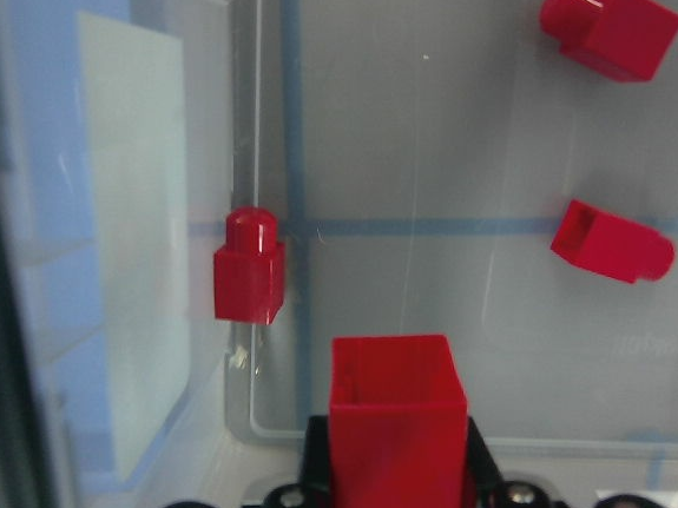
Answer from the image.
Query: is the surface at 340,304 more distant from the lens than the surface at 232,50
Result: yes
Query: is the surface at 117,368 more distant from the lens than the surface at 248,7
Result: no
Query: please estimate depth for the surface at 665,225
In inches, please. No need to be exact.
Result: 12 inches, roughly.
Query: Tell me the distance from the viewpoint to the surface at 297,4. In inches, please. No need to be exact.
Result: Roughly 11 inches.
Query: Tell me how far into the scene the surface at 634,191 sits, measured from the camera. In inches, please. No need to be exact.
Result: The surface at 634,191 sits about 12 inches away.
